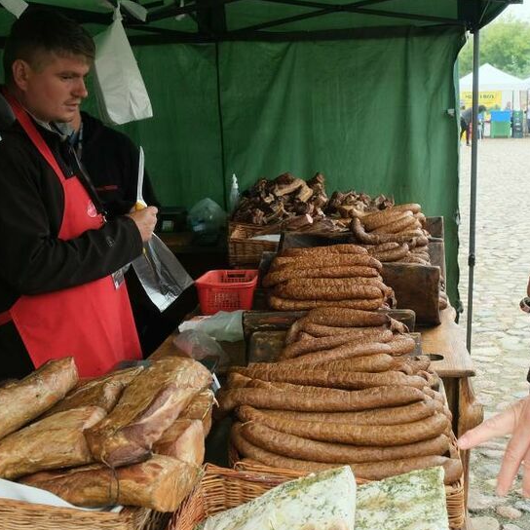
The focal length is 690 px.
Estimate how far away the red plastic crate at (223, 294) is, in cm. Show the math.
Opposite edges: (195, 285), (257, 285)
True span ≈ 37.4 cm
Apparent span = 257 - 195 = 62 px
Distance from the camera = focal length · true span / apparent span = 690 · 37.4 / 62 = 416.2 cm
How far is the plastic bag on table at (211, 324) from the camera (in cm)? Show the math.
Opposite edges: (178, 326), (243, 326)
True span ≈ 35.1 cm
Apparent span = 243 - 178 = 65 px
Distance from the camera = focal length · true span / apparent span = 690 · 35.1 / 65 = 372.6 cm
